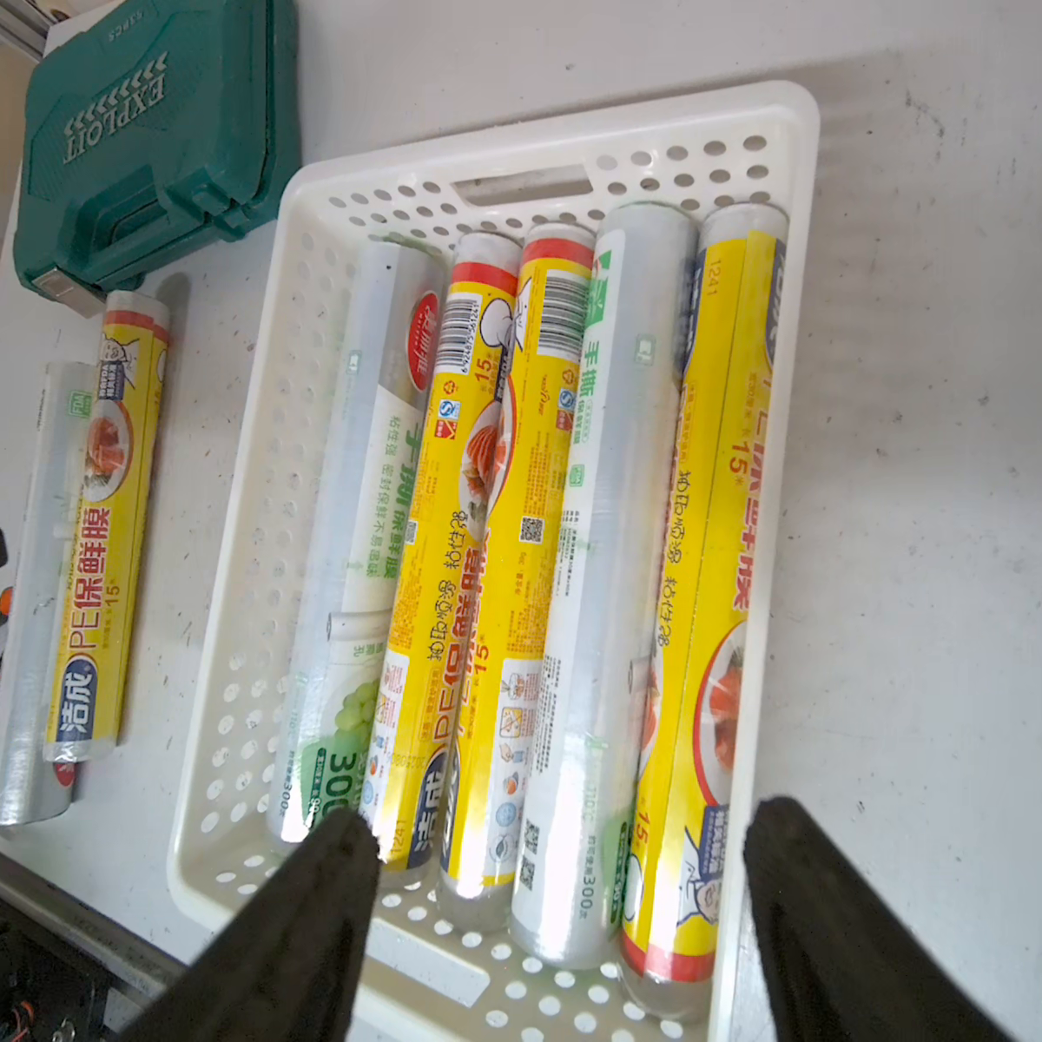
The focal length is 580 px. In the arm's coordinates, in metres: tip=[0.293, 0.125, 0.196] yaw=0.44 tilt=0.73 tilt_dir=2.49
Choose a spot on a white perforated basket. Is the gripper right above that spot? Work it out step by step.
White perforated basket: at (713, 149)
Spot straight below the gripper: (688, 713)
Error right in the image: about 0.021 m
Error up in the image: about 0.206 m
Image right, in the arm's axes = (cos(yaw), sin(yaw)) = (cos(0.44), sin(0.44)) = (0.905, 0.426)
Image up, in the arm's axes = (-sin(yaw), cos(yaw)) = (-0.426, 0.905)
Move = error right * image right + error up * image up = 0.021 * (0.905, 0.426) + 0.206 * (-0.426, 0.905) = (-0.069, 0.195) m
Goal = tip + move = (0.293, 0.125) + (-0.069, 0.195) = (0.224, 0.320) m
Length of the move = sqrt((-0.069)^2 + 0.195^2) = 0.207 m
Lined up (within 0.02 m)? 0.207 >= 0.02, so no
